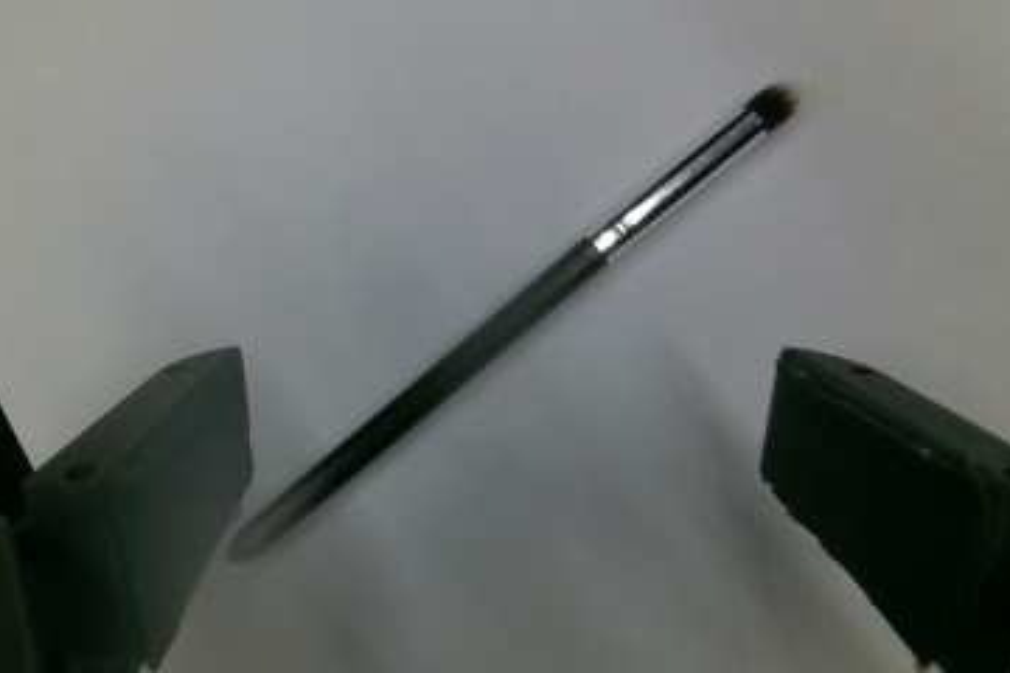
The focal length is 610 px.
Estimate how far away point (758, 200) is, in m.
0.125
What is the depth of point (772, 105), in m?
0.123
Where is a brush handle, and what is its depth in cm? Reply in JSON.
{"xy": [582, 262], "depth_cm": 12.7}
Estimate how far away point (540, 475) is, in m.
0.129
